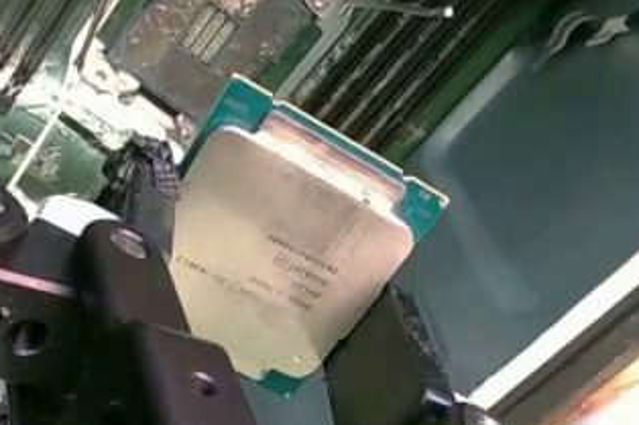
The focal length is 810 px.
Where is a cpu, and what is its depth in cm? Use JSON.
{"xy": [308, 243], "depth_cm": 14.8}
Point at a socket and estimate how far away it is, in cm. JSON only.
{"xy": [192, 17], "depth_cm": 29.0}
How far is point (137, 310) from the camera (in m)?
0.10
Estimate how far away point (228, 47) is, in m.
0.29
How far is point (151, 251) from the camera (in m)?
0.12
